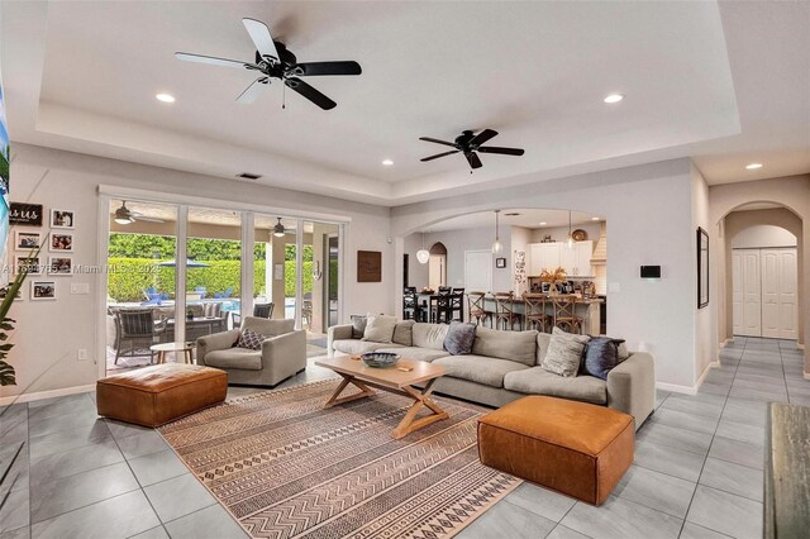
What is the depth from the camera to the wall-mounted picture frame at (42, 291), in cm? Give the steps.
Edges: (31, 290), (55, 290)
Actual size parallel to the image plane: about 26.3 cm
Size in pixels = 55 - 31 = 24 px
Focal length: about 420 px
Distance from the camera = focal length * actual size / size in pixels = 420 * 26.3 / 24 = 460.2 cm
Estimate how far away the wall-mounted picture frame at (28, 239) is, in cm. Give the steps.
Edges: (15, 239), (41, 239)
Actual size parallel to the image plane: about 27.8 cm
Size in pixels = 41 - 15 = 26 px
Distance from the camera = focal length * actual size / size in pixels = 420 * 27.8 / 26 = 449.1 cm
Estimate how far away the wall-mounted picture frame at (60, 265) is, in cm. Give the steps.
Edges: (49, 265), (72, 265)
Actual size parallel to the image plane: about 24.6 cm
Size in pixels = 72 - 49 = 23 px
Distance from the camera = focal length * actual size / size in pixels = 420 * 24.6 / 23 = 449.2 cm
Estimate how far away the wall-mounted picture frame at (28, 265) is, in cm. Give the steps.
Edges: (14, 268), (41, 270)
Actual size parallel to the image plane: about 28.8 cm
Size in pixels = sqrt((41 - 14)^2 + (270 - 268)^2) = 27 px
Distance from the camera = focal length * actual size / size in pixels = 420 * 28.8 / 27 = 448.0 cm
